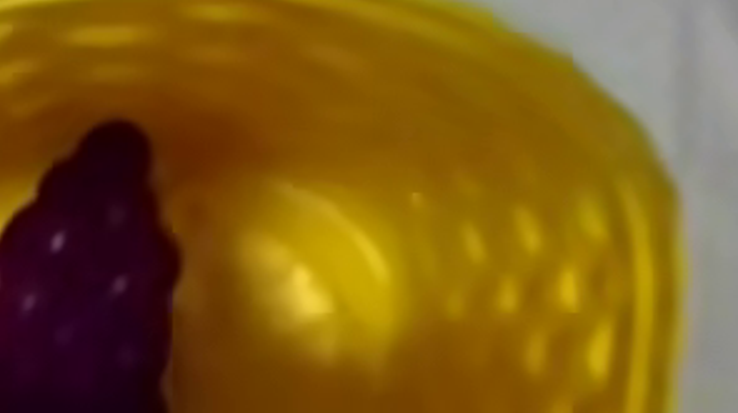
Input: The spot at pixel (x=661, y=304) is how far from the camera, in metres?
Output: 0.184m
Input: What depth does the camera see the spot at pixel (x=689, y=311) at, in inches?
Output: 11.3in
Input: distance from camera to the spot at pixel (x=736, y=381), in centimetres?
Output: 28.7cm
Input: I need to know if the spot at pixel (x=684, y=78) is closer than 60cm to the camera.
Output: Yes
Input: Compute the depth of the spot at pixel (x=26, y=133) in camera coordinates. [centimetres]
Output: 19.4cm
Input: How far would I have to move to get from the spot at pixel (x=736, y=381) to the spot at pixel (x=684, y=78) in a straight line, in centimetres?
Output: 9.6cm
